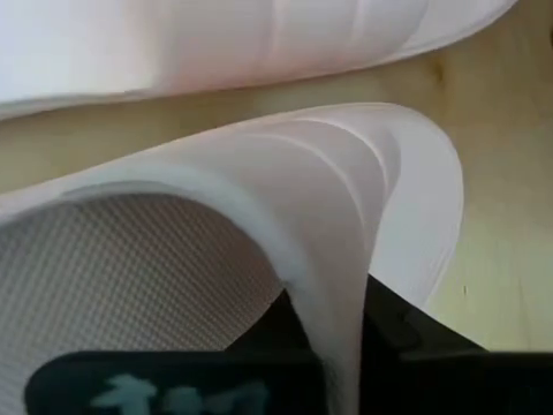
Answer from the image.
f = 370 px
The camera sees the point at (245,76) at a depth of 13.8 centimetres.
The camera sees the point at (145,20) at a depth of 12.3 centimetres.
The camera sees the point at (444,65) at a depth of 15.1 centimetres.
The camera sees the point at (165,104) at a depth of 13.9 centimetres.
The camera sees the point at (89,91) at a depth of 12.6 centimetres.
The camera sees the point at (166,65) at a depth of 12.8 centimetres.
